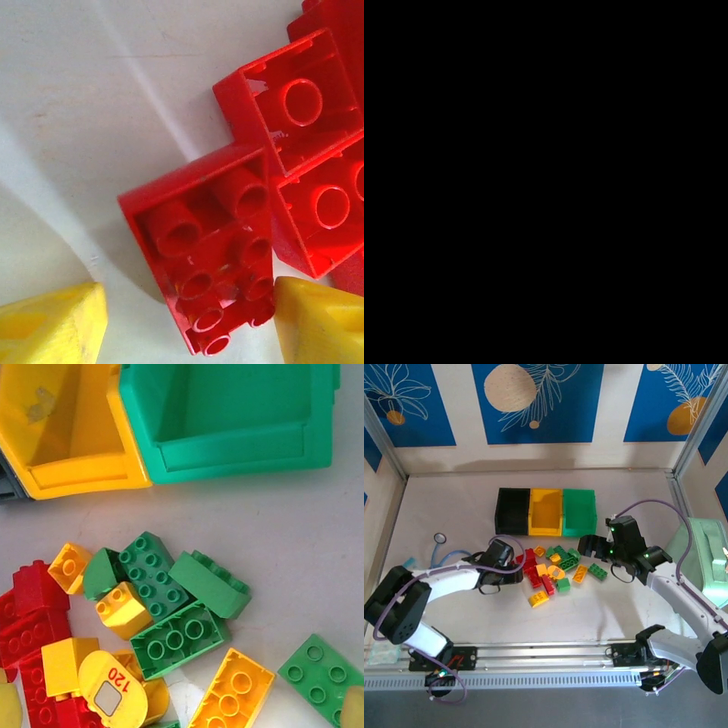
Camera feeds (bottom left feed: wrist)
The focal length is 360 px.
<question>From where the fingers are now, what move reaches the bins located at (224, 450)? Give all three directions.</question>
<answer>right 2.7 cm / up 4.0 cm / forward 16.9 cm</answer>
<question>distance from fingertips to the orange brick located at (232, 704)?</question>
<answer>14.2 cm</answer>
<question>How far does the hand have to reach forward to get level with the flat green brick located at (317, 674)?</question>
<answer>8.7 cm</answer>
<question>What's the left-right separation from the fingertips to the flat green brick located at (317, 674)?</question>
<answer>right 7.7 cm</answer>
